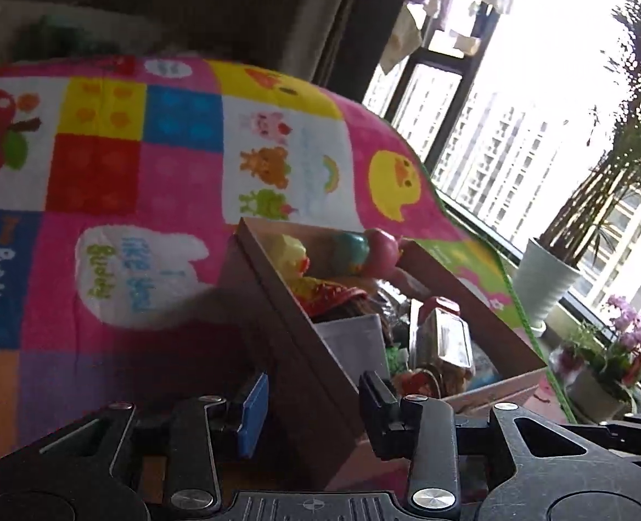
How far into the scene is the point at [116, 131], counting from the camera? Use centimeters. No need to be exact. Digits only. 40
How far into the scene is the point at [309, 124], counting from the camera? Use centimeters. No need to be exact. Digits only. 56
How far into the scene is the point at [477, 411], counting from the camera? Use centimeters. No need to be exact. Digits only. 24
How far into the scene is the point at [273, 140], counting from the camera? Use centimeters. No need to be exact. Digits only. 51
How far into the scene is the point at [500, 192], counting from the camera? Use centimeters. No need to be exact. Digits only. 249
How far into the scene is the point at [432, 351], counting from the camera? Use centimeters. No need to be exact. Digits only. 25
